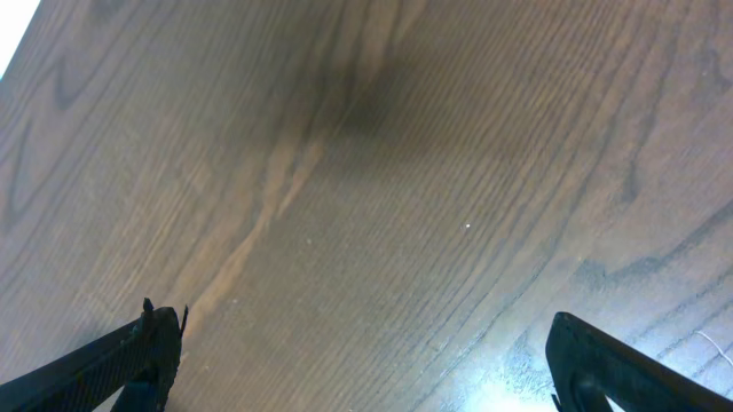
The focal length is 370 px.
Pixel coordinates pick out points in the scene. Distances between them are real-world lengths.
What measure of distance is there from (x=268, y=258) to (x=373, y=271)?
0.08m

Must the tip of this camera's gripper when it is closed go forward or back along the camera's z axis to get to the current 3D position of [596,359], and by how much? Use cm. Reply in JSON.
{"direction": "back", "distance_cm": 1.9}

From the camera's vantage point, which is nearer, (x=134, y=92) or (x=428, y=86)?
(x=428, y=86)

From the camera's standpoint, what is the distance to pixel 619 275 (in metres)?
0.22

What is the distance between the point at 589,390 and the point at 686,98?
211mm

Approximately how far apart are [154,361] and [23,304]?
40.7 cm

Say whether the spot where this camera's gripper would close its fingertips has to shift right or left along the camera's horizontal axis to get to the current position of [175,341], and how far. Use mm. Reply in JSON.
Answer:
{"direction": "left", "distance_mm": 48}

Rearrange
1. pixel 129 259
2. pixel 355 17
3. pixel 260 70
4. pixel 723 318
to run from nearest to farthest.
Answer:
pixel 723 318 < pixel 355 17 < pixel 260 70 < pixel 129 259

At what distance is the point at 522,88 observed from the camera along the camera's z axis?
0.24m

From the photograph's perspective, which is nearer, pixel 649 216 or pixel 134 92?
pixel 649 216

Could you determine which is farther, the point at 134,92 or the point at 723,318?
the point at 134,92

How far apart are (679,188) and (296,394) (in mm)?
284

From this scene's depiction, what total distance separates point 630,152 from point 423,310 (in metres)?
0.16

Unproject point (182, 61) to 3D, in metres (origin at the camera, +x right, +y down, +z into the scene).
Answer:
(-0.154, -0.122, 0.316)

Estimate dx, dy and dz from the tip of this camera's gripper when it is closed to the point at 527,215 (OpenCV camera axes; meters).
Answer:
(0.104, -0.028, 0.138)

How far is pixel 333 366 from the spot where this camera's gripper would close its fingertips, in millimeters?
193

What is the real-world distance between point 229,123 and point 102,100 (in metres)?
0.14

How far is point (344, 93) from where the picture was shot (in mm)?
271

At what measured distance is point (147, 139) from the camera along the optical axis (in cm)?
32.5

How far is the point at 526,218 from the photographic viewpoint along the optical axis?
0.765 ft

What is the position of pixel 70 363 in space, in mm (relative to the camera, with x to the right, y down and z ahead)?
(-51, 28, 64)

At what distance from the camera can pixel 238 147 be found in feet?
0.97

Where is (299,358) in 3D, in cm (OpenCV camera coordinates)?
(-4.7, 11.5, 27.6)

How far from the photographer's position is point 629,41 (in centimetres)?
21.9

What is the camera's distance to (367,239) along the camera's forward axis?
0.863ft

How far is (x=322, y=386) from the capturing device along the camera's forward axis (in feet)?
0.89

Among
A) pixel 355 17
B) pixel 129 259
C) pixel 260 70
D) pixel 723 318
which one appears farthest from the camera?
pixel 129 259
